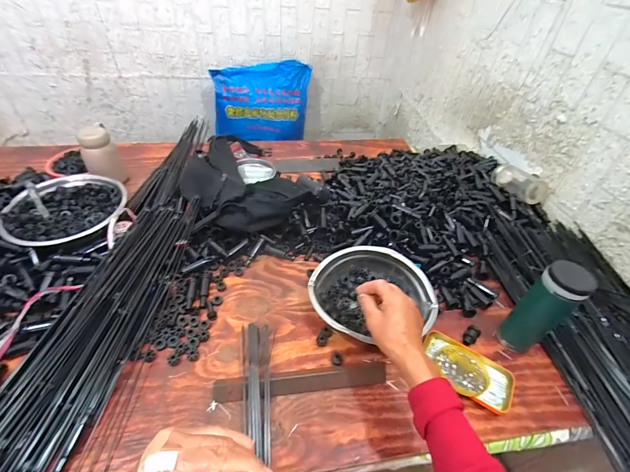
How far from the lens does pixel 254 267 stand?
67.4cm

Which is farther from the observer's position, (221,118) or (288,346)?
(221,118)

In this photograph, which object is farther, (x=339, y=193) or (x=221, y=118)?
(x=221, y=118)

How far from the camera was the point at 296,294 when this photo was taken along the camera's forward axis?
24.71 inches

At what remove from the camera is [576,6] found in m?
0.742

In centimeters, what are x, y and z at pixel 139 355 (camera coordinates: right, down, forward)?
(-28.3, 19.2, 51.3)

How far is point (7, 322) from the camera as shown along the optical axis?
54.6 centimetres

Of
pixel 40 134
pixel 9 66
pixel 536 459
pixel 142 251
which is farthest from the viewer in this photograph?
pixel 40 134

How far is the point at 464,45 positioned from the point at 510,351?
3.587 ft

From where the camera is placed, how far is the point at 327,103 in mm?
1945

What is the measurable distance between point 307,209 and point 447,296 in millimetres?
363

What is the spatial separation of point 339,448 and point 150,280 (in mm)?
426

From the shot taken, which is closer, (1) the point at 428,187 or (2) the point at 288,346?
(2) the point at 288,346

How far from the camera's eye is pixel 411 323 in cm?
42.7

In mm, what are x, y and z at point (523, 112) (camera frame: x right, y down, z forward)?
(597, -354, 913)

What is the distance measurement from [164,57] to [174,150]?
1.025 metres

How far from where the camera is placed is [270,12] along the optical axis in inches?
62.61

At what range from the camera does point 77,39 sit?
5.560 feet

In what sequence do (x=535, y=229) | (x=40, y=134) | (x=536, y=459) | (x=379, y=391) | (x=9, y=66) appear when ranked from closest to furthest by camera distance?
(x=379, y=391), (x=535, y=229), (x=536, y=459), (x=9, y=66), (x=40, y=134)

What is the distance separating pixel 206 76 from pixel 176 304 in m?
1.572

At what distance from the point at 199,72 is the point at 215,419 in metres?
1.788

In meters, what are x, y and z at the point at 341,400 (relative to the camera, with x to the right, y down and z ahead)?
(0.041, 0.255, 0.492)

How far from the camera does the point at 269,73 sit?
63.70 inches
